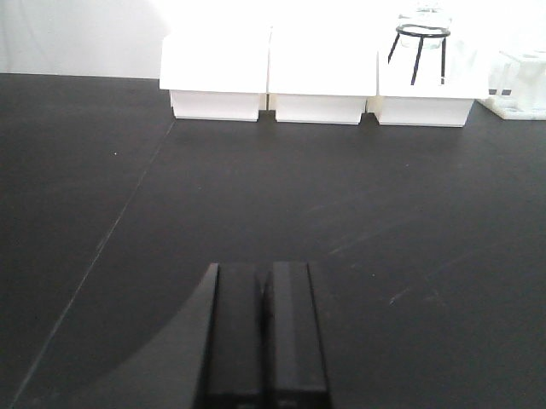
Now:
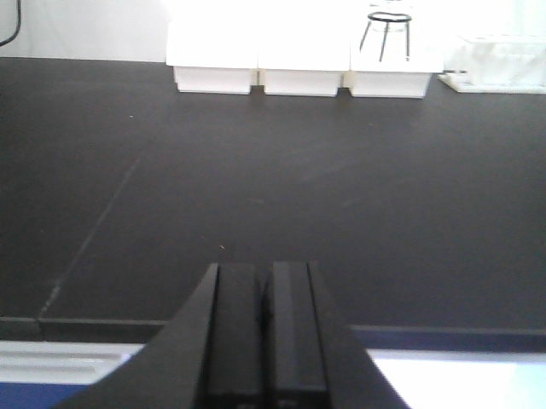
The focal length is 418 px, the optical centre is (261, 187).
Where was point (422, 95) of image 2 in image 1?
[462, 124]
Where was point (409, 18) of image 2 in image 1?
[447, 33]
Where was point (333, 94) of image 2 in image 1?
[357, 121]
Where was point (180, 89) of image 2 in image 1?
[176, 114]
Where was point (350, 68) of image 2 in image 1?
[377, 93]
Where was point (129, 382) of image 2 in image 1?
on the gripper
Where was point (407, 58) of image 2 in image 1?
[442, 79]
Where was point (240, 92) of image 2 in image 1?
[246, 119]
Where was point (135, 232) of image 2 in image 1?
[99, 352]
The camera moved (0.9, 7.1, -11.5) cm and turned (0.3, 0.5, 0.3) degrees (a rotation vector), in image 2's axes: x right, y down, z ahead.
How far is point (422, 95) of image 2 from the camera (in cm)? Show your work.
Match in image 1: (462, 124)
Lens distortion: small
Without the rotation = (462, 124) rotated by (-0.3, -0.5, -0.3) degrees = (457, 125)
Disparity in x = 457 − 422 = 35 px
Pixels from centre = 457 − 261 = 196 px
Depth = (focal length × move right − pixels from centre × move ahead) ÷ disparity = (418 × 0.9 − 196 × (-11.5)) ÷ 35 = (376.2 − (-2254)) ÷ 35 = 2630.2 ÷ 35 = 75.1 cm
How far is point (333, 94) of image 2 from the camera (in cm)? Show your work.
Match in image 1: (357, 121)
Lens distortion: small
Without the rotation = (357, 121) rotated by (-0.3, -0.5, -0.3) degrees = (353, 123)
Disparity in y = 123 − 94 = 29 px
Pixels from centre = 123 − 187 = -64 px
Depth = (focal length × move down − pixels from centre × move ahead) ÷ disparity = (418 × 7.1 − (-64) × (-11.5)) ÷ 29 = (2967.8 − 736) ÷ 29 = 2231.8 ÷ 29 = 77.0 cm
